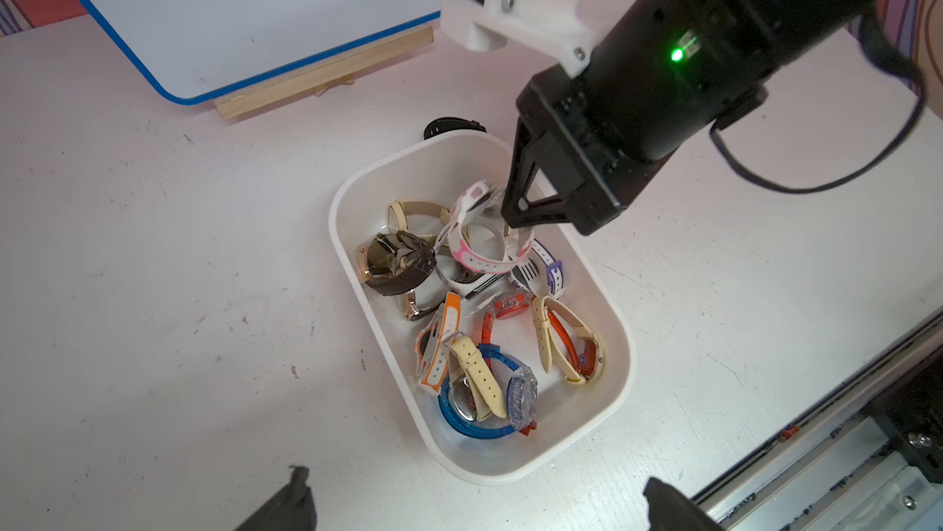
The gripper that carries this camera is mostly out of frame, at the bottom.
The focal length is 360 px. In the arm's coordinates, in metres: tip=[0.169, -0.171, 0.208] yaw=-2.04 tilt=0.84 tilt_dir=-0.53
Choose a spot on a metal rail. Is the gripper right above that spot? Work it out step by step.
Metal rail: pixel (790, 463)
Where the gripper would land: (459, 474)
Error right in the image ≈ 0.280 m
Error up in the image ≈ 0.002 m
Image right, in the arm's axes = (cos(yaw), sin(yaw)) = (cos(-2.04), sin(-2.04)) = (-0.452, -0.892)
Image up, in the arm's axes = (-sin(yaw), cos(yaw)) = (0.892, -0.452)
Move = error right × image right + error up × image up = 0.280 × (-0.452, -0.892) + 0.002 × (0.892, -0.452) = (-0.125, -0.251) m
Target = tip + move = (0.169, -0.171) + (-0.125, -0.251) = (0.044, -0.422) m
Distance to move = √((-0.125)² + (-0.251)²) = 0.280 m
Lined up (within 0.02 m)? 0.280 ≥ 0.02, so no
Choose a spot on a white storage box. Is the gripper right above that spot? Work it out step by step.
White storage box: pixel (619, 331)
Where the gripper would land: (459, 474)
Error right in the image ≈ 0.116 m
Error up in the image ≈ 0.089 m
Image right, in the arm's axes = (cos(yaw), sin(yaw)) = (cos(-2.04), sin(-2.04)) = (-0.452, -0.892)
Image up, in the arm's axes = (-sin(yaw), cos(yaw)) = (0.892, -0.452)
Move = error right × image right + error up × image up = 0.116 × (-0.452, -0.892) + 0.089 × (0.892, -0.452) = (0.027, -0.144) m
Target = tip + move = (0.169, -0.171) + (0.027, -0.144) = (0.196, -0.315) m
Distance to move = √(0.027² + (-0.144)²) = 0.147 m
Lined up (within 0.02 m)? 0.147 ≥ 0.02, so no
